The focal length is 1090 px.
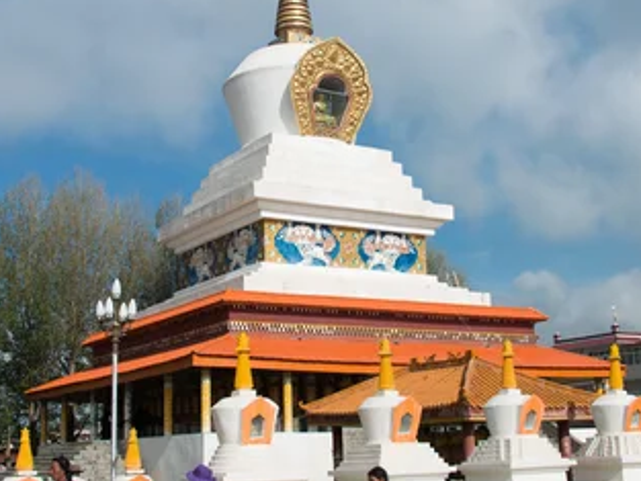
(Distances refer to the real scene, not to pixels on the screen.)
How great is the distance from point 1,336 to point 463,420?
19.8 meters

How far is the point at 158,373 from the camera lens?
989 inches

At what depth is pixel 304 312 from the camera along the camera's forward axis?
1052 inches

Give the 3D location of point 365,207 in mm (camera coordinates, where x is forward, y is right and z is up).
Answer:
(30425, 1257, 914)

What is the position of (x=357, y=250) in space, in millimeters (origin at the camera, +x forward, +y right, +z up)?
(30613, 1035, -289)

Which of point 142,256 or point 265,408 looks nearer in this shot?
point 265,408

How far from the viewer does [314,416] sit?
23411 millimetres

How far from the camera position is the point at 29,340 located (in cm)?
3717

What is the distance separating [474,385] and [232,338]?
245 inches

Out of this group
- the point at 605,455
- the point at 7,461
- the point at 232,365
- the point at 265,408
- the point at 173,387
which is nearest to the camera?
the point at 265,408

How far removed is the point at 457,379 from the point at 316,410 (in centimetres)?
334

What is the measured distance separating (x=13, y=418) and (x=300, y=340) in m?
13.8

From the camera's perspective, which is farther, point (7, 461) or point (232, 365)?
point (7, 461)

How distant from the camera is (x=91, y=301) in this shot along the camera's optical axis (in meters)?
38.7

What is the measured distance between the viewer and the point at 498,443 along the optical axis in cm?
1625

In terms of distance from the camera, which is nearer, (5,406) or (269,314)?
(269,314)

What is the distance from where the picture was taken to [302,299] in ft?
87.5

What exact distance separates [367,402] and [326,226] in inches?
594

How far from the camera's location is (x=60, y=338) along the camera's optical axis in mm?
37422

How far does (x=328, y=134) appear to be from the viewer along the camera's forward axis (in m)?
32.9

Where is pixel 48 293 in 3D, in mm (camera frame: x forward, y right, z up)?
(37625, -9426, -1843)

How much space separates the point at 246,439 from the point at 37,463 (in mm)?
16740

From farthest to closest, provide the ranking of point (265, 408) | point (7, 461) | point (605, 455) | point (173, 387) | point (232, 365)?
1. point (7, 461)
2. point (173, 387)
3. point (232, 365)
4. point (605, 455)
5. point (265, 408)
